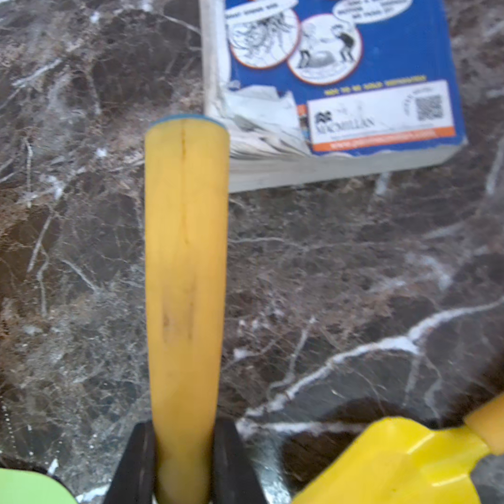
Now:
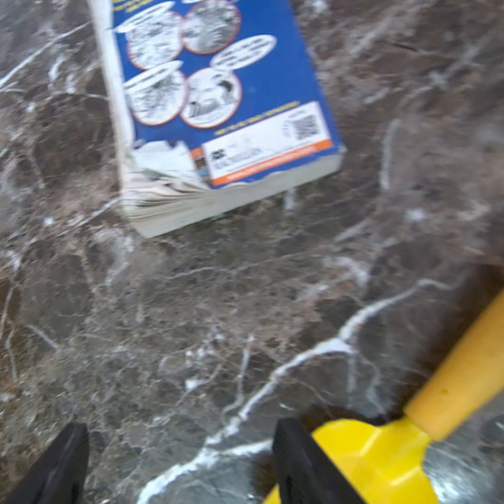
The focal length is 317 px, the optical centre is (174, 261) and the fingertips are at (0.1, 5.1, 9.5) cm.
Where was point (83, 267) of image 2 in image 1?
[136, 210]
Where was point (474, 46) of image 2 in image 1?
out of view
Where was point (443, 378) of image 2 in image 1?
out of view
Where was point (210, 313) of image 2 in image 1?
[272, 286]
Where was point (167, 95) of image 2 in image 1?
[274, 35]
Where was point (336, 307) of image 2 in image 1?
[410, 305]
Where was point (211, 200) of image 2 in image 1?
[305, 166]
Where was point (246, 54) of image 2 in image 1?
[376, 9]
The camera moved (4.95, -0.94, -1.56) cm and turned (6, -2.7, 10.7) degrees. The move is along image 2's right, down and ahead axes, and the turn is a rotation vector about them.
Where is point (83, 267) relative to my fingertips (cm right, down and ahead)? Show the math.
Match in image 1: (136, 210)
Lens distortion: small
Corrected for the turn = (136, 210) rotated by (-6, 2.7, -10.7) degrees = (146, 250)
Disparity in x = 146 - 83 = 63 px
Pixels from centre = 146 - 174 = -28 px
Depth = (focal length · move right - pixels from centre · move ahead) / disparity = (317 · 4.95 - (-28) · (-1.56)) / 63 = (1569.15 - 43.68) / 63 = 1525.47 / 63 = 24.2 cm
Right of the camera = (x - centre x) · depth / focal length = (83 - 174) · 24.2 / 317 = -6.9 cm
Down from the camera = (y - centre y) · depth / focal length = (267 - 261) · 24.2 / 317 = 0.5 cm
Offset = (right, down, depth) - fingertips = (-6.9, 0.5, 24.2) - (0.1, 5.1, 9.5) = (-7.0, -4.6, 14.7) cm
Between the fingers? no
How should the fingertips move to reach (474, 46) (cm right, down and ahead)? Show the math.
Match in image 1: out of view, so can't triangulate
Depth by eye ≈ 18.1 cm
Right of the camera ≈ 17.2 cm
Down from the camera ≈ -11.5 cm
Offset = (right, down, depth) - fingertips = (17.2, -11.5, 18.1) - (0.1, 5.1, 9.5) = (17.1, -16.6, 8.6) cm
Between the fingers? no
